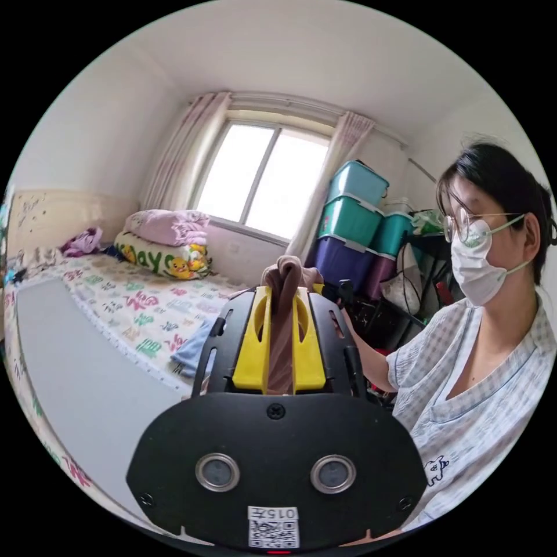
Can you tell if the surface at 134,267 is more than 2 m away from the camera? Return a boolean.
False
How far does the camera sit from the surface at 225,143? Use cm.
~148.8 cm
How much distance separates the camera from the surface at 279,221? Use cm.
~167.5 cm
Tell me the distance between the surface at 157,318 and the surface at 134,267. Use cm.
~80.3 cm
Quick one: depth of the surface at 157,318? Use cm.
~64.6 cm
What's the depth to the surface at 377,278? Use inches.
~39.1 in
